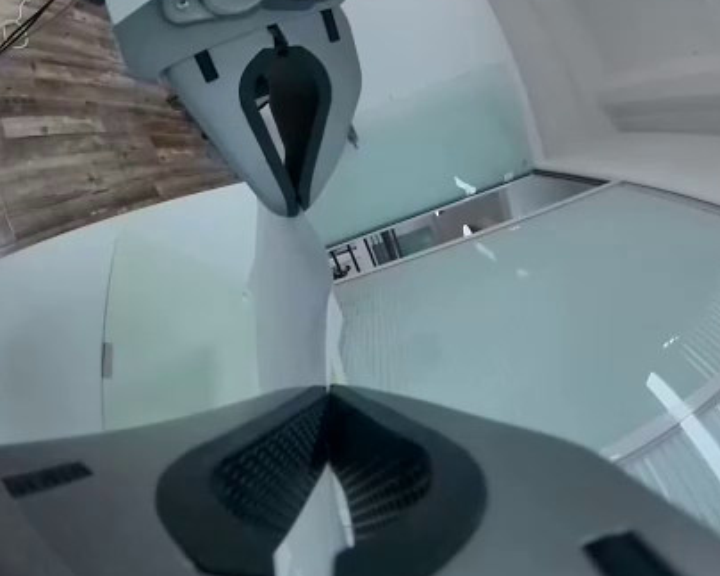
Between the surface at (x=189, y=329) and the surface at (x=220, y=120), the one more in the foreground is the surface at (x=220, y=120).
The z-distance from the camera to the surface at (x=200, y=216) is 36.0 cm.
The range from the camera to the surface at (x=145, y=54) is 5.9 cm.
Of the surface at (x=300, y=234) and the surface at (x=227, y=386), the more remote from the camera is the surface at (x=227, y=386).
